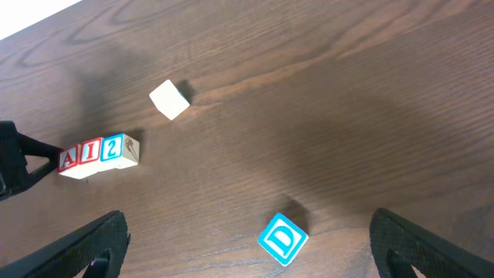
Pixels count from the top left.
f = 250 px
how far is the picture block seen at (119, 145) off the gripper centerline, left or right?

left 5.6 in

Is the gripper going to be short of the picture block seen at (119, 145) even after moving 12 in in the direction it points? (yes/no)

no

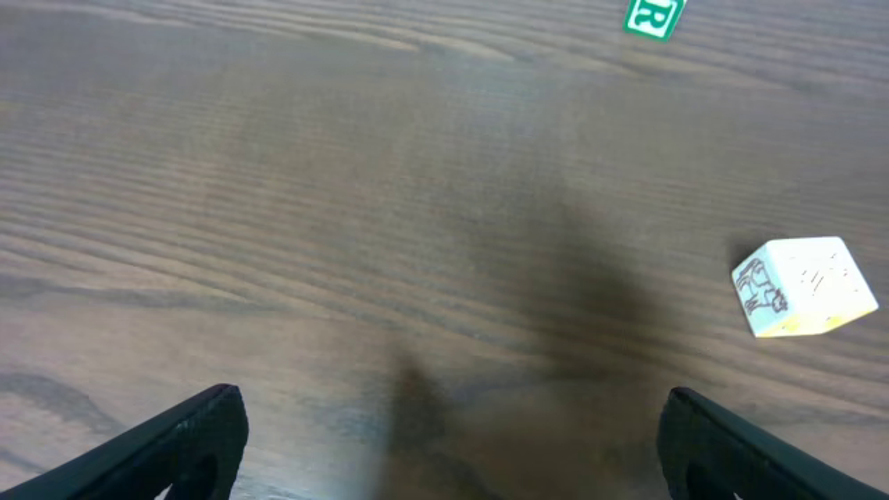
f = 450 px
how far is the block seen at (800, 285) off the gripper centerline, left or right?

right 5.2 in

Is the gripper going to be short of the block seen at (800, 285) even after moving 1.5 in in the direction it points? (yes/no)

yes

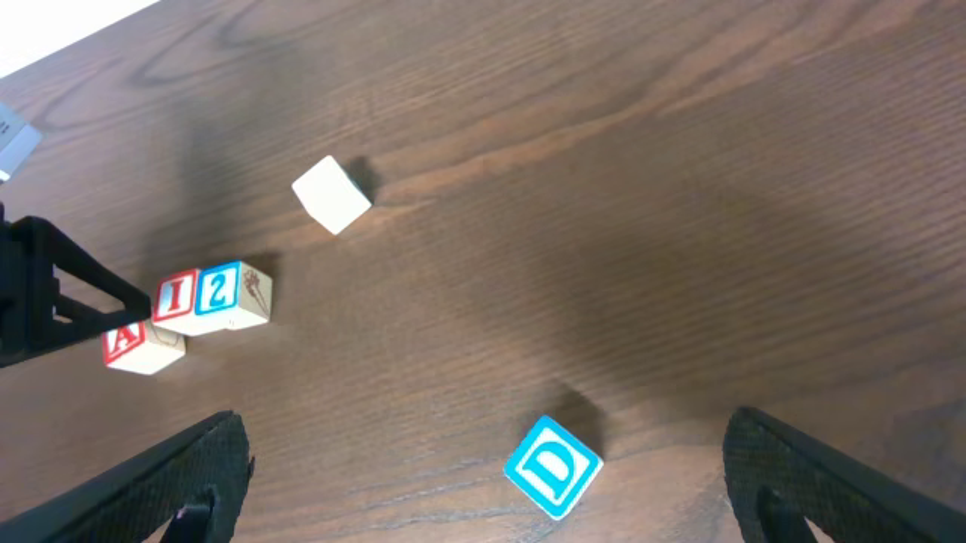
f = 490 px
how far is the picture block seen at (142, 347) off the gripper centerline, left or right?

left 7.8 in

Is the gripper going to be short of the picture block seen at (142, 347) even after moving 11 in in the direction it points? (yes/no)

no

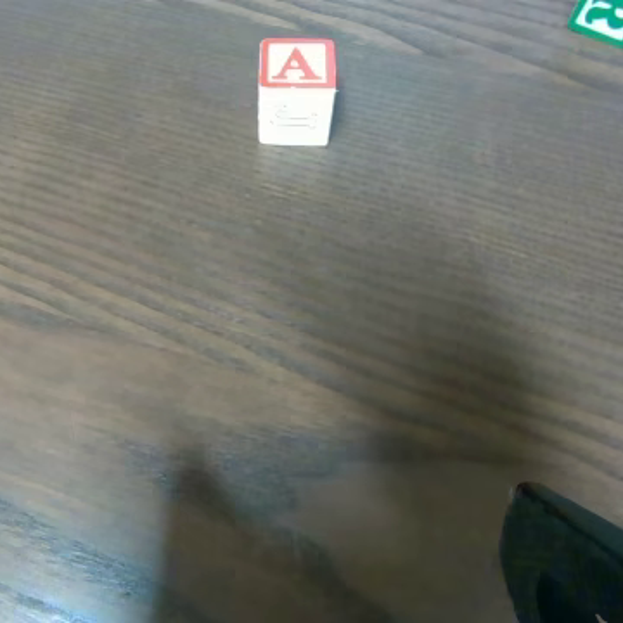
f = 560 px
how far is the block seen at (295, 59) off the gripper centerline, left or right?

right 0.9 in

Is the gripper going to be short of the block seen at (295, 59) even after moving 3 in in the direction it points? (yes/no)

yes

